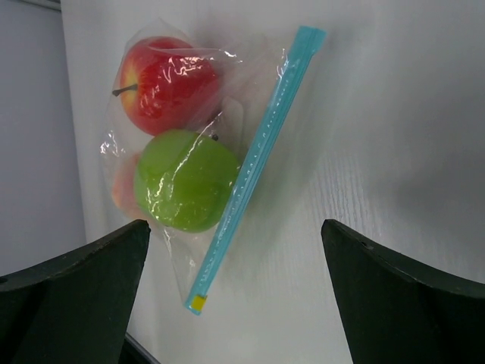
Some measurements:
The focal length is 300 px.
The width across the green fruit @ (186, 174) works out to 2.9 inches.
